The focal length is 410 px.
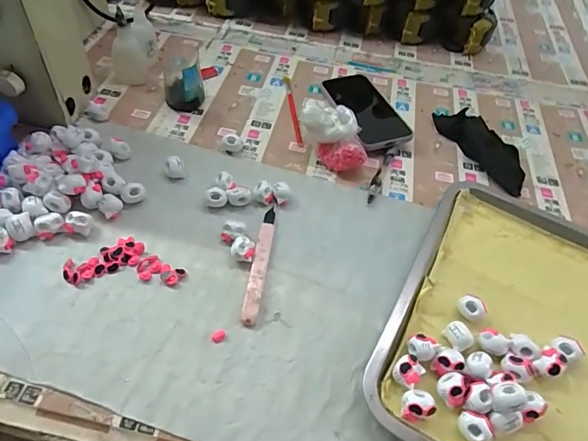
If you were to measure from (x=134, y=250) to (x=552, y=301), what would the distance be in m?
0.43

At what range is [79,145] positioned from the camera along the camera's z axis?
18.82 inches

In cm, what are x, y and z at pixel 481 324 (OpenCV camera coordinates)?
(18.1, 10.0, 40.0)

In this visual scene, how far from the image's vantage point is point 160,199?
1.523 ft

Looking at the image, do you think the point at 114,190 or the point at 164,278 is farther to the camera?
the point at 114,190

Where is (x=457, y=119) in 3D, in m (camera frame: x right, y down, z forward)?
(0.232, -0.144, 0.586)

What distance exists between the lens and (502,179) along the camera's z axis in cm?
53.3

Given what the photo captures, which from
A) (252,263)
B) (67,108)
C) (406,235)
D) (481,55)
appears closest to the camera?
(252,263)

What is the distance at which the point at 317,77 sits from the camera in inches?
25.83

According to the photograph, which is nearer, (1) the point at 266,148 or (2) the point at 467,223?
(2) the point at 467,223

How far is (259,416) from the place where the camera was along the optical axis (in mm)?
332

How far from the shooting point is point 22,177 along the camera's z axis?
425mm

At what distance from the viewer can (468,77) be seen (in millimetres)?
690

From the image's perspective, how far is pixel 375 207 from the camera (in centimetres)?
49.1

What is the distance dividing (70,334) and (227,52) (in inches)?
19.74

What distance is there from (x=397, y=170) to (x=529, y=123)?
0.25 metres

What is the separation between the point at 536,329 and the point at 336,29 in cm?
59.0

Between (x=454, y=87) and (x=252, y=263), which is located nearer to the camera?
(x=252, y=263)

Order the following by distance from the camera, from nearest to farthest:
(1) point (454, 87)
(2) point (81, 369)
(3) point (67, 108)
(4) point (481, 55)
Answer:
(2) point (81, 369), (3) point (67, 108), (1) point (454, 87), (4) point (481, 55)

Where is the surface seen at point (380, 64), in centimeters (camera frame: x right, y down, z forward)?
(14.6, -26.3, 69.4)

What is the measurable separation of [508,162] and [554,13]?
54.9 cm

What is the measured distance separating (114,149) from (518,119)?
575 millimetres

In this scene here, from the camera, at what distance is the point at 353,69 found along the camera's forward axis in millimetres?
672
